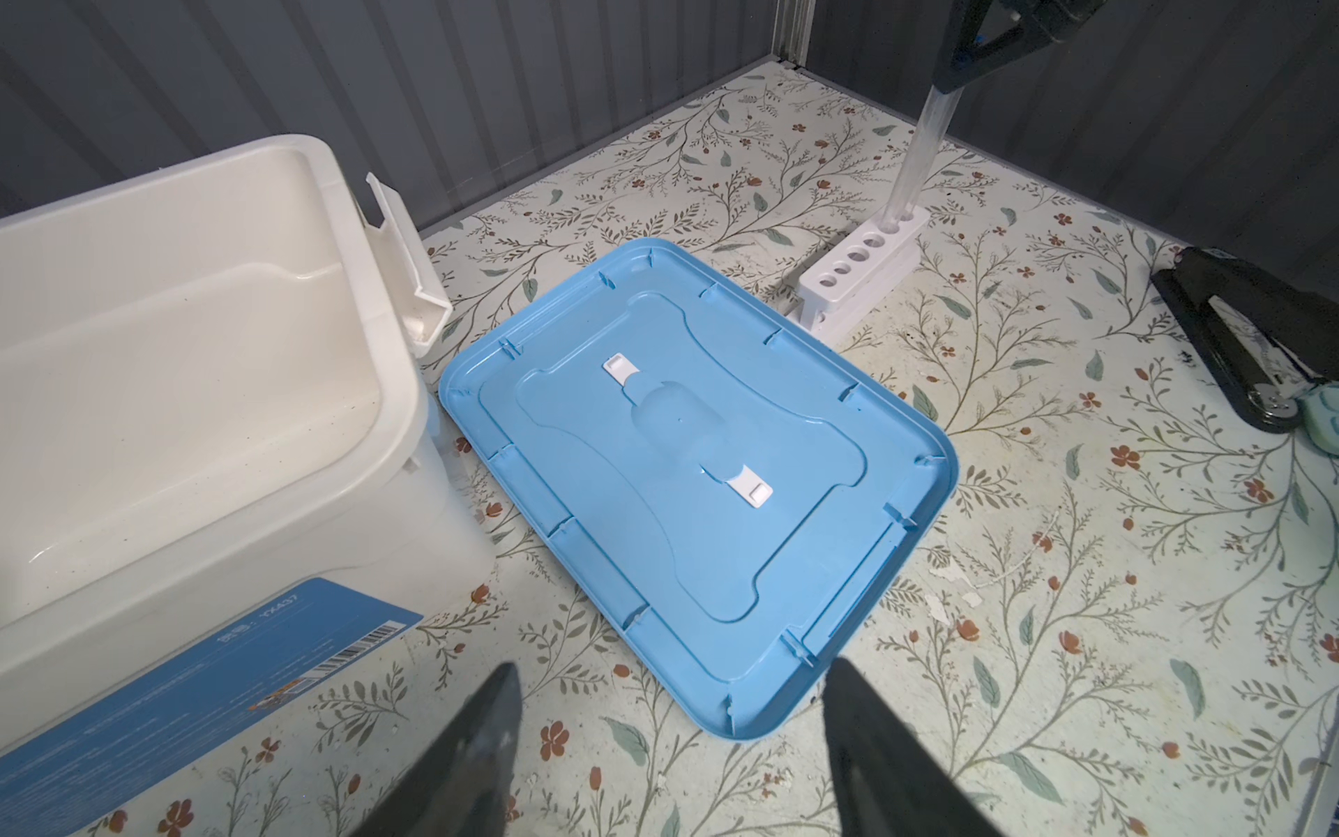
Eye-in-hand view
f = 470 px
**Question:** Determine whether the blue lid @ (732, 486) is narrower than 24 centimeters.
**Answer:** No

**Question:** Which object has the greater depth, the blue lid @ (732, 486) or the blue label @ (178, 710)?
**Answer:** blue lid

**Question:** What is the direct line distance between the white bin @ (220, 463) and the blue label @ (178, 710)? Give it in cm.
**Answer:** 20.6

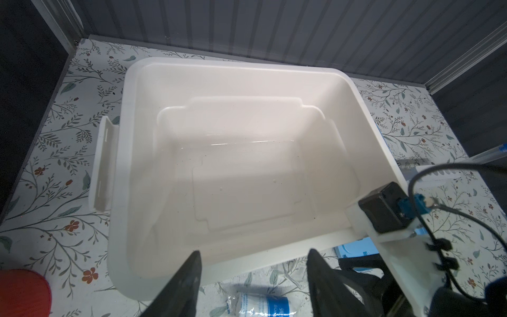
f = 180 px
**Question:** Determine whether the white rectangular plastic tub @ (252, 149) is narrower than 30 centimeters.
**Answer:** Yes

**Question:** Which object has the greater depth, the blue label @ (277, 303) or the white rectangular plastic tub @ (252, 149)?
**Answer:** white rectangular plastic tub

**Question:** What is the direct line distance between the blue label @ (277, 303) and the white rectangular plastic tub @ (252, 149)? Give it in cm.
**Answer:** 26.0

